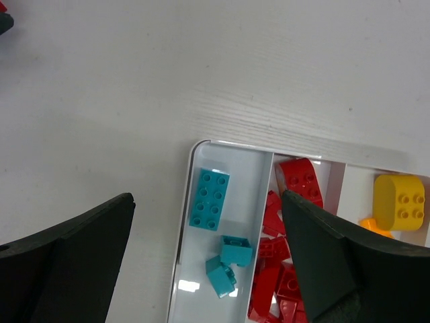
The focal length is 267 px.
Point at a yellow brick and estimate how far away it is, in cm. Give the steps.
Position in the image: (400, 201)
Opposite edges: (398, 230), (400, 174)
Apparent size = sqrt((400 - 398)^2 + (230 - 174)^2) = 56 px
Real size: about 6.1 cm
Distance = focal length * real size / apparent size = 267 * 6.1 / 56 = 29.1 cm
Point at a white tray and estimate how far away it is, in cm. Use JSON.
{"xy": [228, 144], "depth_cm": 28.2}
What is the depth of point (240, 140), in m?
0.309
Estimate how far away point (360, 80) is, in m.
0.309
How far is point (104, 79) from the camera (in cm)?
29.9
